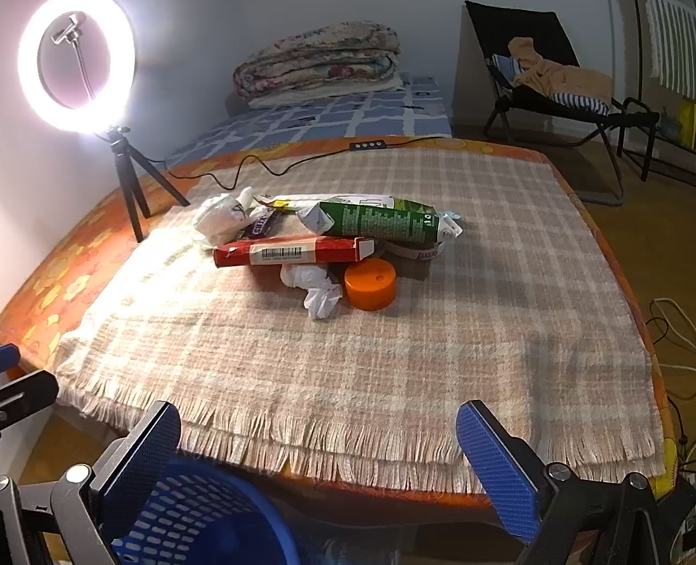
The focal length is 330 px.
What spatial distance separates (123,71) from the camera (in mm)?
312

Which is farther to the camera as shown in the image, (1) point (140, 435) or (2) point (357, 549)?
(2) point (357, 549)

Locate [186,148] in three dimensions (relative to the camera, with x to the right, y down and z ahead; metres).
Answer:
(-0.594, -0.522, 1.059)

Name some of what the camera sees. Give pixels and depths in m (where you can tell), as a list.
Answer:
- candy wrapper (262, 226): 0.400 m
- green carton (379, 220): 0.282 m
- floor (688, 348)
- orange lid (371, 285): 0.280 m
- tripod (129, 178): 0.452 m
- blue mesh basket (209, 556)

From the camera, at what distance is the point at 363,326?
27.7cm

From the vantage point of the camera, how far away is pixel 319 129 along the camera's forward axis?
2.806ft

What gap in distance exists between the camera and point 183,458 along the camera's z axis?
0.249 metres

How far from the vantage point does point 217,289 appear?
1.114 feet

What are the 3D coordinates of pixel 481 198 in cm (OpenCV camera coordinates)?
(18.4, -11.7, 41.5)

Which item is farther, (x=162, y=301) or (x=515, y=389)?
(x=162, y=301)

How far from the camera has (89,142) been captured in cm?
72.8

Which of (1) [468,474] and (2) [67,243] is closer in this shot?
(1) [468,474]

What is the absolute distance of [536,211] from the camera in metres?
0.385

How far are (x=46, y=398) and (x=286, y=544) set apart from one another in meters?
0.200

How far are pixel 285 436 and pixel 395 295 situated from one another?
6.07 inches

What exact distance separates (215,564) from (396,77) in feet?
5.451

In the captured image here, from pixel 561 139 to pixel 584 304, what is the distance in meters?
1.807

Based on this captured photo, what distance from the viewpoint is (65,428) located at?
0.554m
